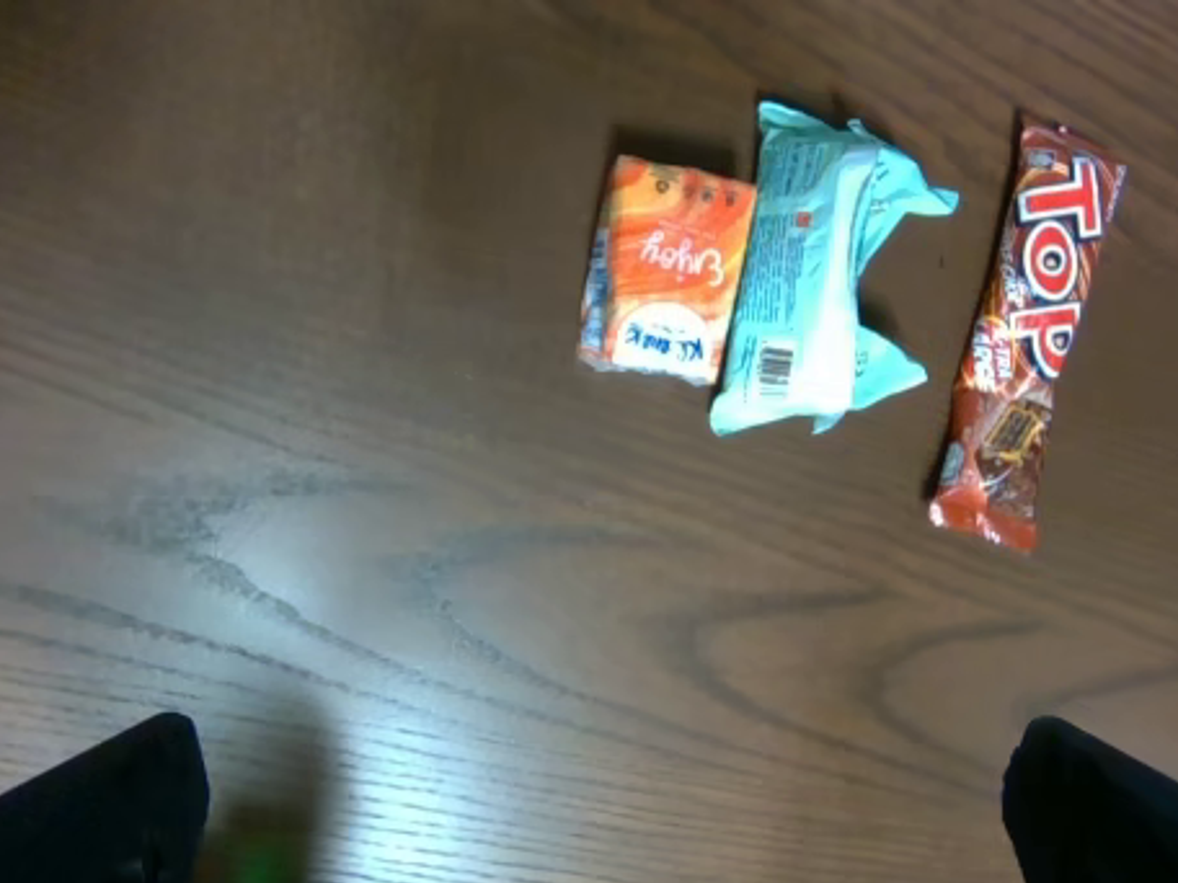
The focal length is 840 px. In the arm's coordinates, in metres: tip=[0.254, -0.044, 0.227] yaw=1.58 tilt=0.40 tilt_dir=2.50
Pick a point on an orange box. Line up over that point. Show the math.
Orange box: pixel (675, 228)
Going straight down, the gripper lands at: (446, 465)
Gap right in the image: about 0.078 m
Gap up in the image: about 0.088 m
Image right, in the arm's axes = (cos(yaw), sin(yaw)) = (cos(1.58), sin(1.58)) = (-0.009, 1.000)
Image up, in the arm's axes = (-sin(yaw), cos(yaw)) = (-1.000, -0.009)
Move = gap right * image right + gap up * image up = 0.078 * (-0.009, 1.000) + 0.088 * (-1.000, -0.009) = (-0.089, 0.077) m
New position = tip + move = (0.254, -0.044) + (-0.089, 0.077) = (0.165, 0.033) m
Length of the move = sqrt((-0.089)^2 + 0.077^2) = 0.118 m
Lined up before the move (within 0.02 m)? 0.118 >= 0.02, so no
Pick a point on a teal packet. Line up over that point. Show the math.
Teal packet: pixel (812, 365)
Going straight down, the gripper lands at: (446, 465)
Gap right in the image: about 0.132 m
Gap up in the image: about 0.041 m
Image right, in the arm's axes = (cos(yaw), sin(yaw)) = (cos(1.58), sin(1.58)) = (-0.009, 1.000)
Image up, in the arm's axes = (-sin(yaw), cos(yaw)) = (-1.000, -0.009)
Move = gap right * image right + gap up * image up = 0.132 * (-0.009, 1.000) + 0.041 * (-1.000, -0.009) = (-0.042, 0.132) m
New position = tip + move = (0.254, -0.044) + (-0.042, 0.132) = (0.212, 0.088) m
Length of the move = sqrt((-0.042)^2 + 0.132^2) = 0.139 m
Lined up before the move (within 0.02 m)? 0.139 >= 0.02, so no
